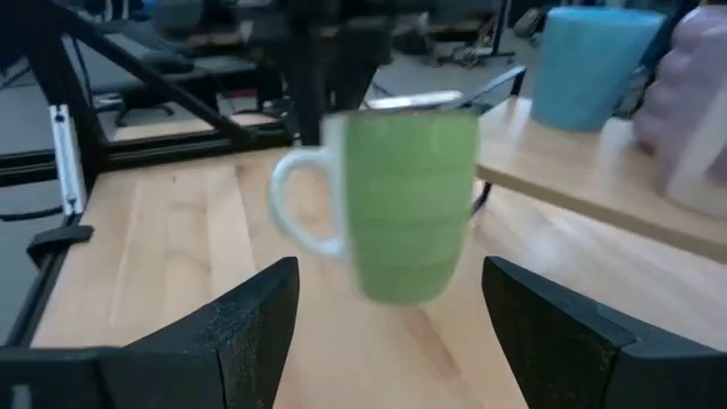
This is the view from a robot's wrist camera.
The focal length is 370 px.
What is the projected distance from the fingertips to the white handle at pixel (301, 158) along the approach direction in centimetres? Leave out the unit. 10.2
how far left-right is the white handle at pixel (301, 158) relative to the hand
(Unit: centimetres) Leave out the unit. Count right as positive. -4.3
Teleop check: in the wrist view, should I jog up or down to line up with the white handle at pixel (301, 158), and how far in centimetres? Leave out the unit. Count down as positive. -1.0
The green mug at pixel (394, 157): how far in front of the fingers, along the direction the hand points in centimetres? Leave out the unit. 7.3
